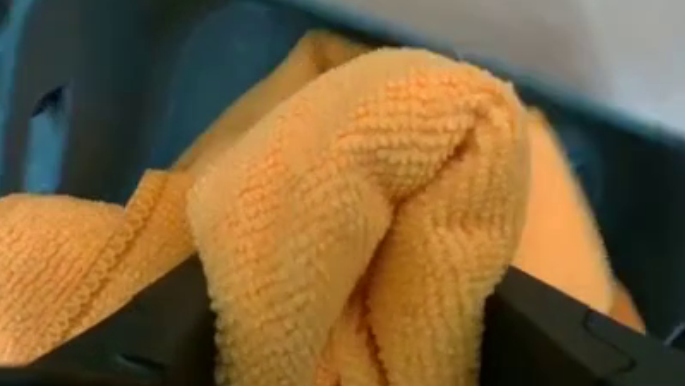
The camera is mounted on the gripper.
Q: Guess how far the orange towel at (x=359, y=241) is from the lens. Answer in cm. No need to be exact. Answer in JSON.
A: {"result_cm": 8}
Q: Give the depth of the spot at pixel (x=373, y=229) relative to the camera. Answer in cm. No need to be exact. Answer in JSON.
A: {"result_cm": 8}
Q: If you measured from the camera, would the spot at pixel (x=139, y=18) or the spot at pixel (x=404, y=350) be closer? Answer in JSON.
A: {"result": "spot at pixel (x=404, y=350)"}
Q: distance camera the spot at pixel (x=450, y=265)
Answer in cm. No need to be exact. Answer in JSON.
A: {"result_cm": 8}
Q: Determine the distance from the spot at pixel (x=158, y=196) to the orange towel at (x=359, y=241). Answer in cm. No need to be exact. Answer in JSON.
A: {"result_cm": 4}
